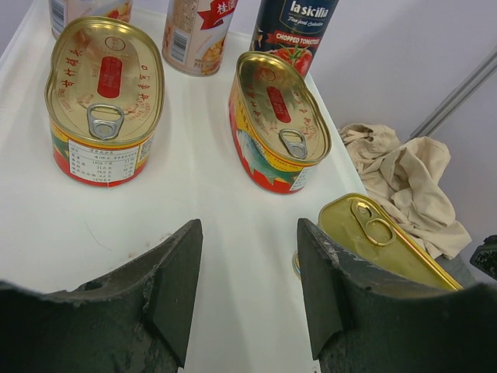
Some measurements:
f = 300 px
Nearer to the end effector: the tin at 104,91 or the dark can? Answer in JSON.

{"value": "tin"}

